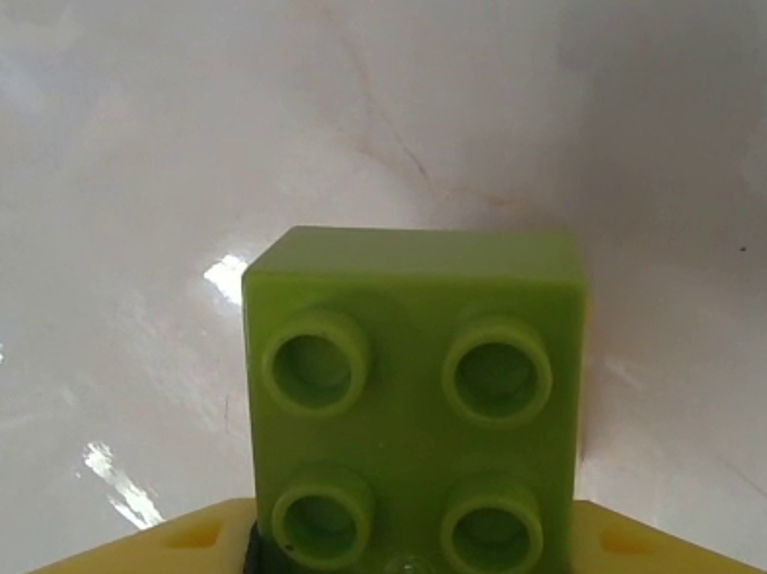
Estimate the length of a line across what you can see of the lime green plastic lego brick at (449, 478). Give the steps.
Physical span ~ 3.2 cm
Edge pixels: (256, 477), (573, 479)
Apparent span = sqrt((573 - 256)**2 + (479 - 477)**2) = 317 px
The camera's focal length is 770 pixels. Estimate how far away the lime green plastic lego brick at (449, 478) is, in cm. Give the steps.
Distance = focal length * physical span / apparent span = 770 * 3.2 / 317 = 7.8 cm
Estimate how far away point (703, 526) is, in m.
0.130
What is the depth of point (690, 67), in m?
0.112
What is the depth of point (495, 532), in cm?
7.5
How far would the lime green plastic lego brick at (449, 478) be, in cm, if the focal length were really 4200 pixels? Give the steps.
Distance = focal length * physical span / apparent span = 4200 * 3.2 / 317 = 42.4 cm
